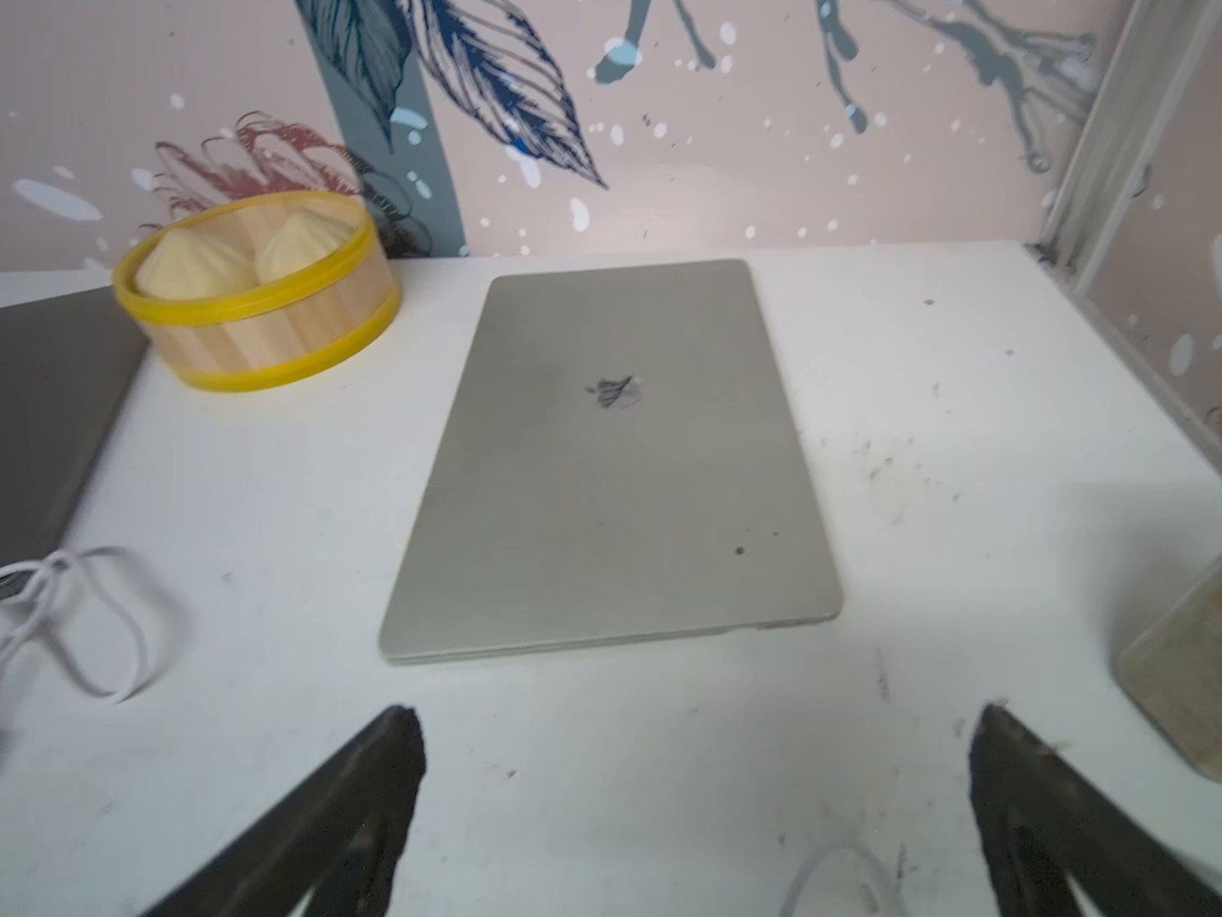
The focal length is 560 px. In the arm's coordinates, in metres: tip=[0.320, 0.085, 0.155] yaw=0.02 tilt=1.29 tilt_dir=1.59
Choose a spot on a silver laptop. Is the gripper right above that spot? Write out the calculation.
Silver laptop: at (616, 516)
Going straight down, the gripper lands at: (696, 904)
Offset right in the image ≈ -0.041 m
Offset up in the image ≈ 0.150 m
Image right, in the arm's axes = (cos(yaw), sin(yaw)) = (cos(0.02), sin(0.02)) = (1.000, 0.020)
Image up, in the arm's axes = (-sin(yaw), cos(yaw)) = (-0.020, 1.000)
Move = offset right × image right + offset up × image up = -0.041 × (1.000, 0.020) + 0.150 × (-0.020, 1.000) = (-0.044, 0.149) m
Target = tip + move = (0.320, 0.085) + (-0.044, 0.149) = (0.276, 0.234) m
Length of the move = √((-0.044)² + 0.149²) = 0.155 m
Lined up (within 0.02 m)? 0.155 ≥ 0.02, so no
